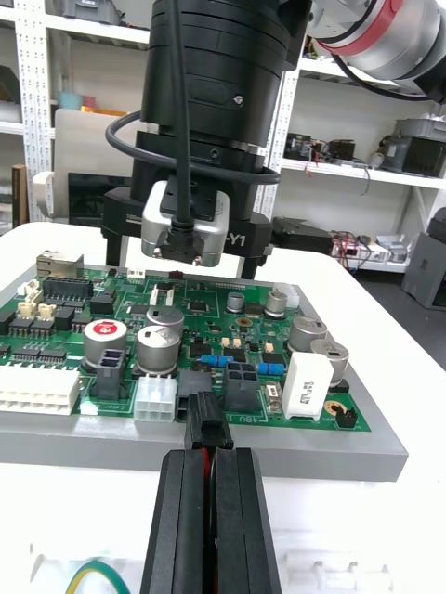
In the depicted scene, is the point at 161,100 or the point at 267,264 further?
the point at 267,264

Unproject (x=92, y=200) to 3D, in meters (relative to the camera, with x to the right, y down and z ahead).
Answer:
(-0.595, -0.448, 1.697)

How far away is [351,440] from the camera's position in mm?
127

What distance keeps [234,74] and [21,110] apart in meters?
2.31

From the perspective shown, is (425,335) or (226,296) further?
(425,335)

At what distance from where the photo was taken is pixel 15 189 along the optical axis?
2.15 m

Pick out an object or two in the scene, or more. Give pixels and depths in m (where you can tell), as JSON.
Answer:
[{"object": "green-yellow wire", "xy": [92, 570]}, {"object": "plug", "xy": [206, 429], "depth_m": 0.108}, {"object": "white connector", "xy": [38, 390], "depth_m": 0.119}, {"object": "black socket", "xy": [194, 382], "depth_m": 0.132}]

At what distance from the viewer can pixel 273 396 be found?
139 millimetres

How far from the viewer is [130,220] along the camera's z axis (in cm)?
23.6

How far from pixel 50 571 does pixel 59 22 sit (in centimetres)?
241.2

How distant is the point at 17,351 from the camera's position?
0.15 metres

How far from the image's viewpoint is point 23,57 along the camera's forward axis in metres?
1.90

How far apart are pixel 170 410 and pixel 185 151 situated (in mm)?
97

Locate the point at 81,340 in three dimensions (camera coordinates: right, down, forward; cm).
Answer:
(-6.5, 2.1, 17.1)

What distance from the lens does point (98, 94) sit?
2315 mm

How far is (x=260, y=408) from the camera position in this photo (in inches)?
5.30

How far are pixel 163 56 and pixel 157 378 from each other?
178 millimetres

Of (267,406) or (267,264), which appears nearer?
(267,406)
